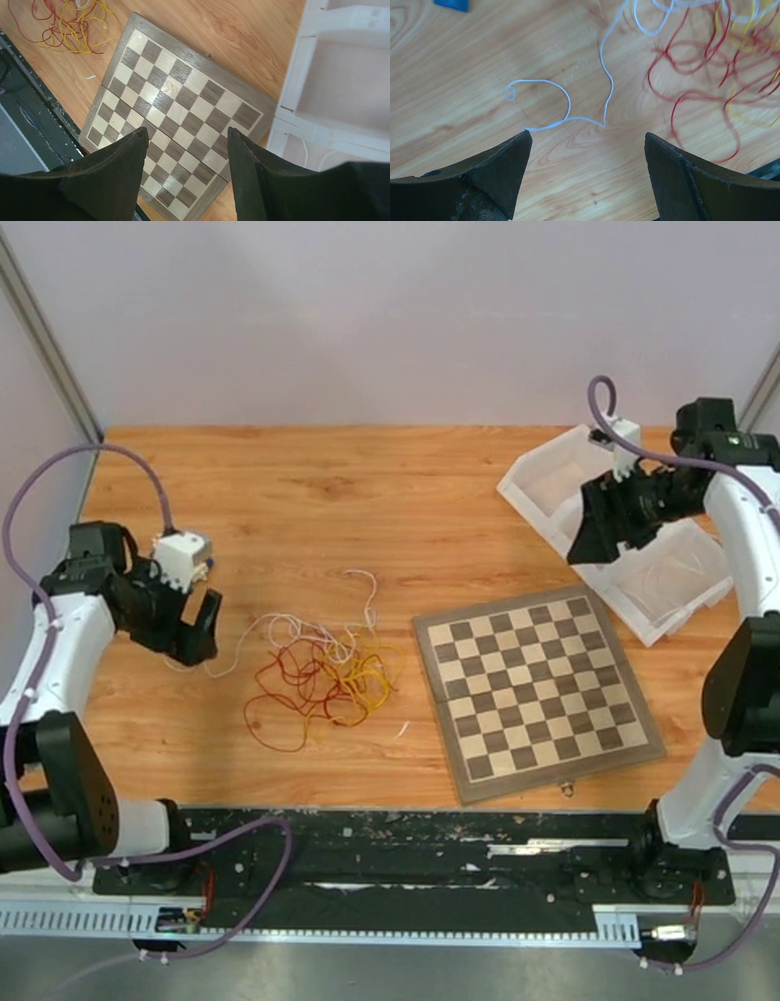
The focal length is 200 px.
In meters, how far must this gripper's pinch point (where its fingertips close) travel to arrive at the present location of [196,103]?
0.17

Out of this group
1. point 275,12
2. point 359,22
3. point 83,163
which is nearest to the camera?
point 83,163

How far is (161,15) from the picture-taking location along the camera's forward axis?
338 millimetres

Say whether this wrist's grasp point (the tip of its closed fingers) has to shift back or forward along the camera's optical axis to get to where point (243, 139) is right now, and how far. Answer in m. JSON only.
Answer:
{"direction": "back", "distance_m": 0.036}

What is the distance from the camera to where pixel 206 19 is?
0.31 metres

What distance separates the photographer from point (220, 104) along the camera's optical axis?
300mm

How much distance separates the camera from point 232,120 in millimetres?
297

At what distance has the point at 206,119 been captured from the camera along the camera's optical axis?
0.31 m

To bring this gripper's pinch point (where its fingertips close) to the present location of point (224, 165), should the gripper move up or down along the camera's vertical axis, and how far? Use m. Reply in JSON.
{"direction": "down", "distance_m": 0.071}

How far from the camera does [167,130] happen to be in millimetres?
336

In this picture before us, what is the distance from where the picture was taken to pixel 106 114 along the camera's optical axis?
1.237 ft

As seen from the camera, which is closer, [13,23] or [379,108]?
[379,108]

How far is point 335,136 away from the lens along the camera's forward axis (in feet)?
0.68

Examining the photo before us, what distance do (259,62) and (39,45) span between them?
0.48 metres

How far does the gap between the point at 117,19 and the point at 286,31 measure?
0.968 feet

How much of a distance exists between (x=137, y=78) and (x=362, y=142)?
31.7 cm

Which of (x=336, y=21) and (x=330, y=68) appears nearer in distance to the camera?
(x=336, y=21)

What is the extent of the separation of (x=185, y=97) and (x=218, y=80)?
0.06m

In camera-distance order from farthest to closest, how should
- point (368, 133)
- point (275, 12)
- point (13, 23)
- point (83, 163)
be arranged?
point (13, 23)
point (275, 12)
point (368, 133)
point (83, 163)

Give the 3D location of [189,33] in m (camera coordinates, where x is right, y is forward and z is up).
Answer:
(-0.005, 0.325, 0.125)

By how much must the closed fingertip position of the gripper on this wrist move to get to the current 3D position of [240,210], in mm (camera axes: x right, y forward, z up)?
(31, -45, -36)

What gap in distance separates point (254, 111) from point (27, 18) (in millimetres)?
540

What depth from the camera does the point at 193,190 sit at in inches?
13.24

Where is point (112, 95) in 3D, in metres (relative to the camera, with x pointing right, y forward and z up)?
(-0.149, 0.365, 0.026)

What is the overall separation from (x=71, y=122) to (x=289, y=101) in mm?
455

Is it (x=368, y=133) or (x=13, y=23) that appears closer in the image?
(x=368, y=133)

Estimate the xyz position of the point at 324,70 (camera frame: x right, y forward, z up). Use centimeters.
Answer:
(17.9, 26.6, 5.3)
